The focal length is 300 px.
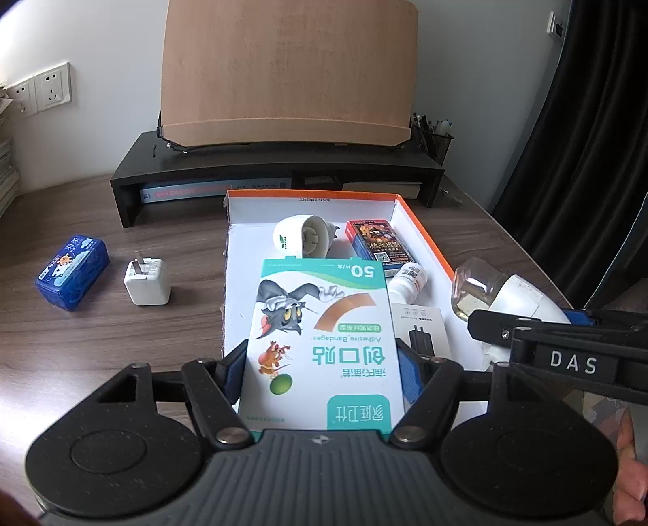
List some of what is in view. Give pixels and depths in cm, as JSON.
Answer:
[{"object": "teal-and-white adhesive bandage box", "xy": [324, 324], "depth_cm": 13.6}, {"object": "card deck box", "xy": [375, 241], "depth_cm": 35.5}, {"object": "small white bottle", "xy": [409, 281], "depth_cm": 29.5}, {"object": "blue box", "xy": [73, 273], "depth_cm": 23.9}, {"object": "wooden board", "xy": [290, 73], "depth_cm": 35.6}, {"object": "white charger cube", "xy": [147, 281], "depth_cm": 24.5}]

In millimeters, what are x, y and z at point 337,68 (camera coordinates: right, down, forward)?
(22, -308, 369)

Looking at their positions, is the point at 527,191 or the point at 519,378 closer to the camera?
the point at 519,378

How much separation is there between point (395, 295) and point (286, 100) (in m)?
0.309

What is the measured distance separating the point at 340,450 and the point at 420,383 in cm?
5.6

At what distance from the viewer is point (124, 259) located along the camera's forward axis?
30.8cm

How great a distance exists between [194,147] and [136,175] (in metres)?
0.093

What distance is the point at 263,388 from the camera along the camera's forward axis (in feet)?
0.375

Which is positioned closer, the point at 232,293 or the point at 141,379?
the point at 141,379

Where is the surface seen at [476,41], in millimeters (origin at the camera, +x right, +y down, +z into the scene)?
(351, -536, 464)

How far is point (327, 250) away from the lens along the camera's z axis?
1.049 ft

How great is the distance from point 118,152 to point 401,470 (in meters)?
0.633

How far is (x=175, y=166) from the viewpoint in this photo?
1.089ft

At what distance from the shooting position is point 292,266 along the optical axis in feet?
0.531

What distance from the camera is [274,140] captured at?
0.390 m

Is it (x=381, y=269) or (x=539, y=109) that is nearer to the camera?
(x=381, y=269)

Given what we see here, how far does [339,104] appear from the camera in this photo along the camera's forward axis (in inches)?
15.79

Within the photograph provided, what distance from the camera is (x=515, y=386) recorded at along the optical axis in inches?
3.03
